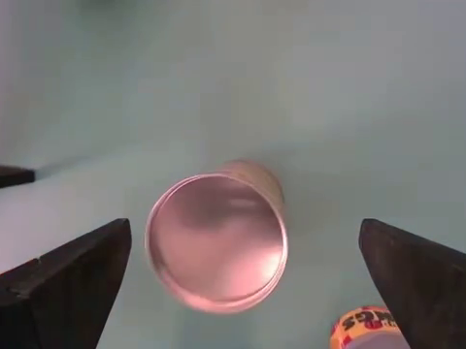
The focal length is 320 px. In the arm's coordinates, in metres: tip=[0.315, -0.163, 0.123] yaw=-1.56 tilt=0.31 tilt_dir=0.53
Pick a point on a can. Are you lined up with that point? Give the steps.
Can: pixel (216, 246)
Where the gripper would land: (255, 205)
Gap right in the picture ≈ -0.018 m
Gap up in the picture ≈ -0.021 m
Picture right, in the arm's axes = (cos(yaw), sin(yaw)) = (cos(-1.56), sin(-1.56)) = (0.011, -1.000)
Picture up, in the arm's axes = (-sin(yaw), cos(yaw)) = (1.000, 0.011)
Move = gap right × picture right + gap up × picture up = -0.018 × (0.011, -1.000) + (-0.021) × (1.000, 0.011) = (-0.021, 0.018) m
New position = tip + move = (0.315, -0.163) + (-0.021, 0.018) = (0.294, -0.145) m
Distance to move = √((-0.021)² + 0.018²) = 0.028 m
Lined up (within 0.02 m)? 0.028 ≥ 0.02, so no
